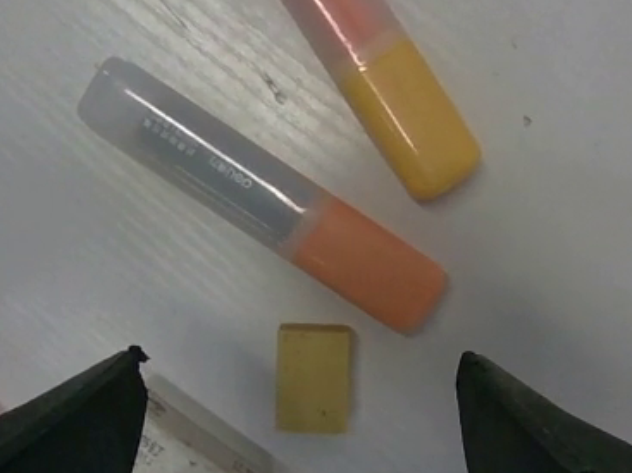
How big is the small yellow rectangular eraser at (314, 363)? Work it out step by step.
Physical size ≈ 3.4 cm
Endpoints: (313, 434), (316, 324)
Size in pixels = √((316 - 313)² + (434 - 324)²) = 110 px
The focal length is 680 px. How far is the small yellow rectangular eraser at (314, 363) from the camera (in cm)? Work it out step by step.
Depth = focal length · physical size / size in pixels = 680 · 3.4 / 110 = 21.0 cm
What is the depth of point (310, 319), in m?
0.212
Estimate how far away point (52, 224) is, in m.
0.210
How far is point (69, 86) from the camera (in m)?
0.203
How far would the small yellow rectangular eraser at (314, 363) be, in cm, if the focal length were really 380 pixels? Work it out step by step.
Depth = focal length · physical size / size in pixels = 380 · 3.4 / 110 = 11.7 cm
